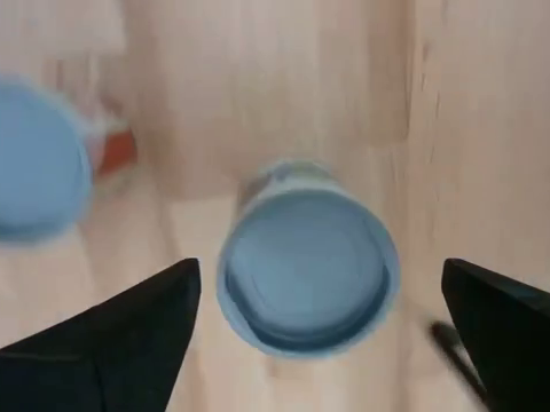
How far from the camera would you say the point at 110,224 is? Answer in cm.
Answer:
about 20.7 centimeters
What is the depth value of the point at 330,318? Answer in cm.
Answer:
about 13.6 centimeters
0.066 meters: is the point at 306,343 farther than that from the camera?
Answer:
yes
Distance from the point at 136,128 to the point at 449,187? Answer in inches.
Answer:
about 6.8 inches
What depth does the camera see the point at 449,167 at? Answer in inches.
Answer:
about 8.1 inches
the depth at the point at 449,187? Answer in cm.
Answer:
about 20.8 centimeters
